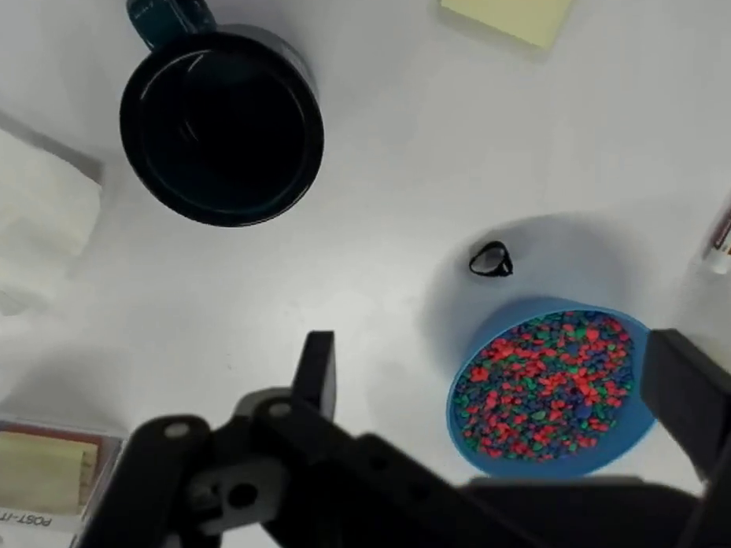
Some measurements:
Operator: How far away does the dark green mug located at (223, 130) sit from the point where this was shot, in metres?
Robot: Close to 0.387 metres.
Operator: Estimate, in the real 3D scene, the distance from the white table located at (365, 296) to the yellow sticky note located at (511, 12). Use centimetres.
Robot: Just about 23.3 centimetres.
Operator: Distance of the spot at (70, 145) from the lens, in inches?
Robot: It's 15.8 inches away.
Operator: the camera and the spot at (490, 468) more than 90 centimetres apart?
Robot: No.
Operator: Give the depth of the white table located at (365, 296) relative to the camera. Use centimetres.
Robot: It's about 47.3 centimetres away.
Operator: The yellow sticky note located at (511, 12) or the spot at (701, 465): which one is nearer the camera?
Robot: The spot at (701, 465).
